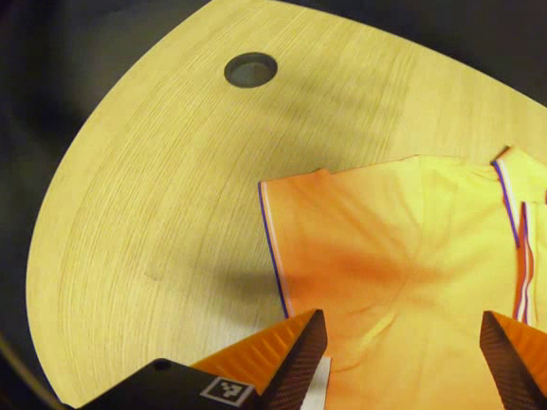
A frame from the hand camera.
Depth of the shirt at pixel [406, 270] from the viewer? Round it. -> 22 cm from the camera.
Estimate depth: the desk at pixel [159, 204]. Round it. -> Estimated at 26 cm.
What's the distance from my viewpoint to pixel [423, 275]? Round it. -> Depth: 22 cm.
Identify the one closer to the camera: pixel [471, 370] or pixel [410, 141]. -> It's pixel [471, 370].
Please report the distance between the lens and pixel [362, 133]. Round it. -> It's about 27 cm away.
please estimate depth for pixel [433, 409]
Round it. -> Depth: 18 cm.
How far away does pixel [448, 190] sit from the point where this was shot? Round it. -> Its depth is about 24 cm.
